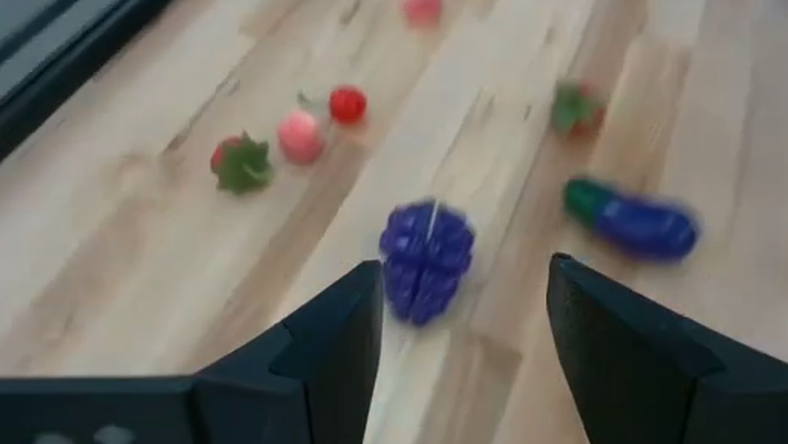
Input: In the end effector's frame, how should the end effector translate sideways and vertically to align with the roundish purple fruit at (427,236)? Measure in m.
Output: Shift 0.005m left and 0.049m down.
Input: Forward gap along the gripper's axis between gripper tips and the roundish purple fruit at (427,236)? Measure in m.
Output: About 0.128m.
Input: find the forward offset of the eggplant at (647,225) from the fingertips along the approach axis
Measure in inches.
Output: That'd be 5.8in.
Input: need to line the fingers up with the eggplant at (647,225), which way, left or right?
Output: Looks like right.
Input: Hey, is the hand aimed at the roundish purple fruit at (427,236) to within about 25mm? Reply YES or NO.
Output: NO
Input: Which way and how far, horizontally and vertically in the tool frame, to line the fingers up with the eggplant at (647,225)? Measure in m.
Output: Move 0.113m right and 0.051m down.
